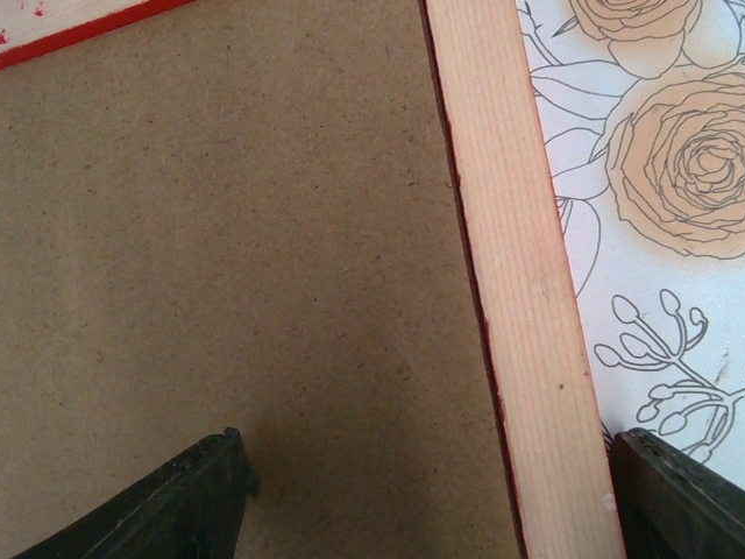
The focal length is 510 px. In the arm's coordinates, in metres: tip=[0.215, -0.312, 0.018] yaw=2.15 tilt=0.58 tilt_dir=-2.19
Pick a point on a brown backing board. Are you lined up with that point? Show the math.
Brown backing board: pixel (196, 274)
Where the gripper would land: (440, 443)
Error right in the image ~ -0.062 m
Error up in the image ~ 0.039 m
Image right, in the arm's axes = (cos(yaw), sin(yaw)) = (cos(2.15), sin(2.15)) = (-0.547, 0.837)
Image up, in the arm's axes = (-sin(yaw), cos(yaw)) = (-0.837, -0.547)
Move = error right * image right + error up * image up = -0.062 * (-0.547, 0.837) + 0.039 * (-0.837, -0.547) = (0.001, -0.073) m
New position = tip + move = (0.215, -0.312) + (0.001, -0.073) = (0.216, -0.385) m
Distance to move = sqrt(0.001**2 + (-0.073)**2) = 0.073 m
Lined up (within 0.02 m)? 0.073 >= 0.02, so no
